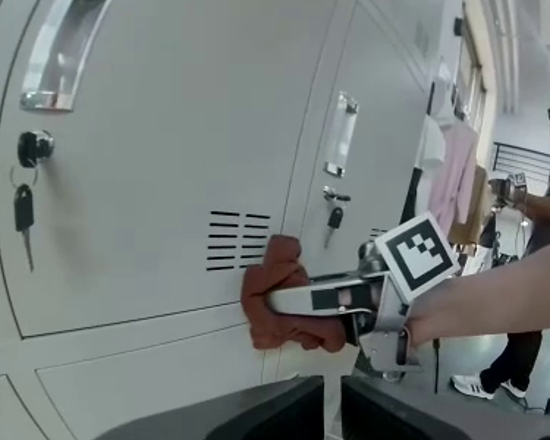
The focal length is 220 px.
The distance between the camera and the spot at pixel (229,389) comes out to 250 mm.
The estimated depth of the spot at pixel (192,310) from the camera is 206 mm.
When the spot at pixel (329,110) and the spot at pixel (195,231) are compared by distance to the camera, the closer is the spot at pixel (195,231).
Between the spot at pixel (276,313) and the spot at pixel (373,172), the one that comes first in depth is the spot at pixel (276,313).
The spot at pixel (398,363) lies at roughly 169 mm from the camera.
